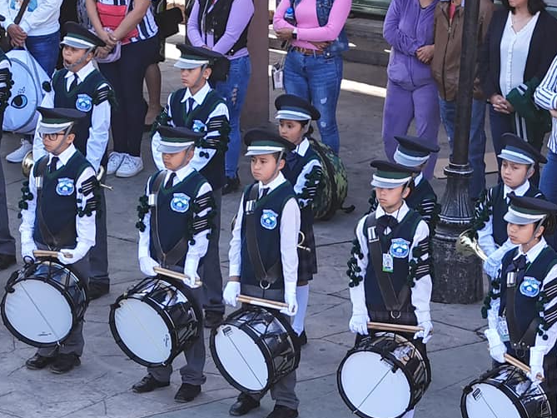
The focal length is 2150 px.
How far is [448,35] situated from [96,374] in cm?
366

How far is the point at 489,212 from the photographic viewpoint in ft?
40.5

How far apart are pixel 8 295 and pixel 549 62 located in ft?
13.5

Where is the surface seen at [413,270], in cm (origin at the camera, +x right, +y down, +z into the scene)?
(71, 32, 1127)

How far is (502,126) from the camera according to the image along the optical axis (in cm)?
1468

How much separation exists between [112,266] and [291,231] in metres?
3.07

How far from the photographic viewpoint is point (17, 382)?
1260 centimetres

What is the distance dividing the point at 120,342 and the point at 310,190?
4.60 feet

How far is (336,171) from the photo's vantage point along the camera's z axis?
1513 cm

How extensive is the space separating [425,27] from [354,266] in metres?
3.82

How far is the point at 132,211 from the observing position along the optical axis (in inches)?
611

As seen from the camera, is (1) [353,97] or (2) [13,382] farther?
(1) [353,97]

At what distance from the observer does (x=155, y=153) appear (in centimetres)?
1183

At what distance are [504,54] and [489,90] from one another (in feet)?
0.97

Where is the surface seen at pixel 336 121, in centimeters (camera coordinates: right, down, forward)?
(47, -71, 1728)

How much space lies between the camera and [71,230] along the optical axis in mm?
12450

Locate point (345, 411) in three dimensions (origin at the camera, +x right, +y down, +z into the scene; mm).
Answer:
(382, 1147, 12163)

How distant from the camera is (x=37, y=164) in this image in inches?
488

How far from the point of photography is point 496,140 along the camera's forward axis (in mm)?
14146

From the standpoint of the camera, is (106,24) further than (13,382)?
Yes

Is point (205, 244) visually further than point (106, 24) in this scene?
No
